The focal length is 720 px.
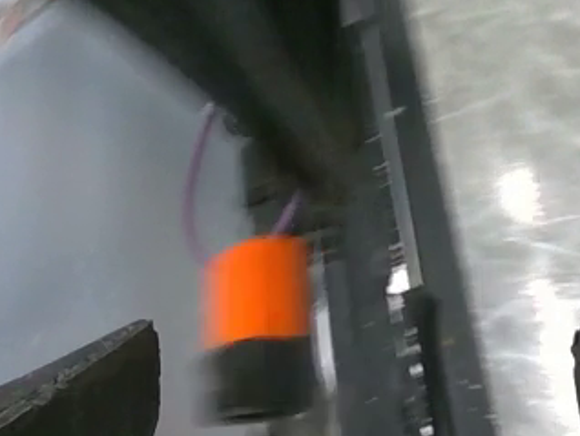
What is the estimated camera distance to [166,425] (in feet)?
1.78

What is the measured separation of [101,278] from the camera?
2.152 ft

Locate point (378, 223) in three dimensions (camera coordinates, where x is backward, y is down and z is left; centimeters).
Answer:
(-49.4, 0.4, -6.2)

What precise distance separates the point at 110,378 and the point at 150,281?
1.621 feet

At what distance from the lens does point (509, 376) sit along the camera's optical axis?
1.298ft

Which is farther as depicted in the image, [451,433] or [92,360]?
[451,433]

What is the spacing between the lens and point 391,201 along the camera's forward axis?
495mm

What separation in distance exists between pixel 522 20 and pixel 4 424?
46.2cm

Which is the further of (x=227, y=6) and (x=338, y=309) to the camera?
(x=338, y=309)

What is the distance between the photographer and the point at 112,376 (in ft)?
0.42

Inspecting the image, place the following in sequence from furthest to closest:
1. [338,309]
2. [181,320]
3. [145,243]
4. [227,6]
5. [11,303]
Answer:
[11,303] → [145,243] → [181,320] → [338,309] → [227,6]

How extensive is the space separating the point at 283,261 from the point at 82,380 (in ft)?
0.22

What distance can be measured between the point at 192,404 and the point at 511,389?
0.24 m

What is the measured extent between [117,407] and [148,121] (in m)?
0.59

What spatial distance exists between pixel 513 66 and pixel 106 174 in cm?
40.3

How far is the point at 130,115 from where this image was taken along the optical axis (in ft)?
2.37

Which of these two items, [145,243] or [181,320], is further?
[145,243]

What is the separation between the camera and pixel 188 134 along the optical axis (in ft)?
2.15

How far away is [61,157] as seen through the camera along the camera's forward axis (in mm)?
771

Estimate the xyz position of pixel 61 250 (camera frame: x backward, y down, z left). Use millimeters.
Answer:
(-710, 32, 213)

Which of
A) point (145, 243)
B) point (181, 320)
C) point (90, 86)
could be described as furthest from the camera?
point (90, 86)

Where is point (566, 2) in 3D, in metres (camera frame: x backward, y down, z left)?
(-0.465, -0.145, -0.185)

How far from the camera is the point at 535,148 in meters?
0.44
